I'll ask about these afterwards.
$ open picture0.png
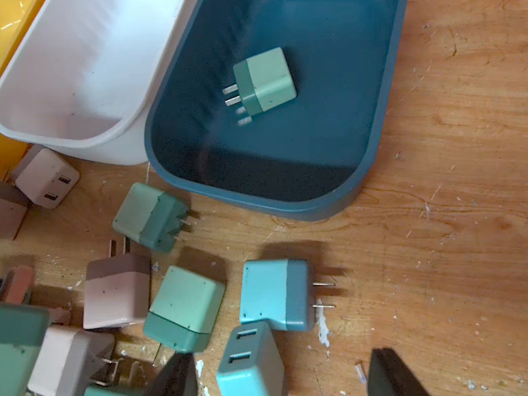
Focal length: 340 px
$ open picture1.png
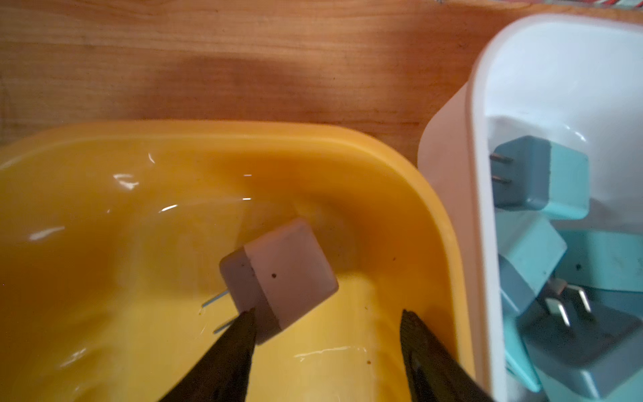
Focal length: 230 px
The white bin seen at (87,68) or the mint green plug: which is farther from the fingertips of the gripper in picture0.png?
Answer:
the white bin
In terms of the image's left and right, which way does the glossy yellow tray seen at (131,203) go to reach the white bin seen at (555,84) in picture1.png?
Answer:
right
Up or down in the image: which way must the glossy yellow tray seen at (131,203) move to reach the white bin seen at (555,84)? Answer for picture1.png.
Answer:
up
